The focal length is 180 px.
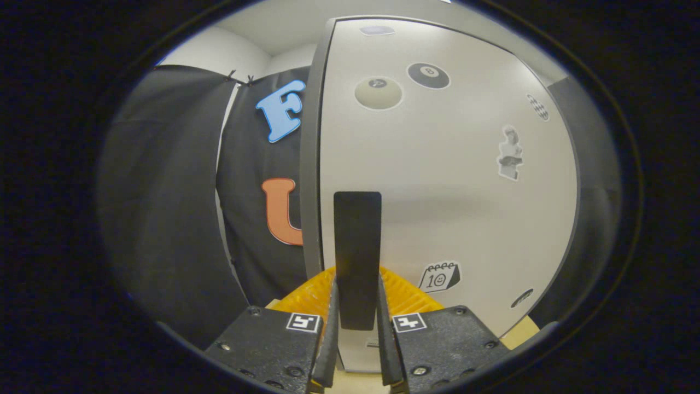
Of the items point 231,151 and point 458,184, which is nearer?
point 458,184

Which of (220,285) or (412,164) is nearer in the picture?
(412,164)

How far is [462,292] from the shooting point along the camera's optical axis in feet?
0.496

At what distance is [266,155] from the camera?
82.2 centimetres

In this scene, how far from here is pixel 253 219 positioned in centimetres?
83.5

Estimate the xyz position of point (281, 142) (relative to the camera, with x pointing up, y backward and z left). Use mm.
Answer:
(354, -799, 373)

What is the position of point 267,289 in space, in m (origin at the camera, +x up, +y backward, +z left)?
(-0.577, -0.845, 0.519)

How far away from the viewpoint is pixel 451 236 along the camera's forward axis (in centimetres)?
14.7

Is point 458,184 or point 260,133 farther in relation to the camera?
point 260,133

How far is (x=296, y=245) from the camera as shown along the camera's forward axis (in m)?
0.792

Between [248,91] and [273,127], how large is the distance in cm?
58.0

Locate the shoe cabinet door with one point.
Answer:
(437, 181)

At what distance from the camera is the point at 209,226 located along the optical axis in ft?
2.483

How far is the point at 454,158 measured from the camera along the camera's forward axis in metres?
0.140

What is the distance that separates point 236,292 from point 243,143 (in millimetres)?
1068

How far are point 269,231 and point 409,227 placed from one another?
829 mm

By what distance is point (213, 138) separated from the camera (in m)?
0.754

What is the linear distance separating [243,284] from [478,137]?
1.319m
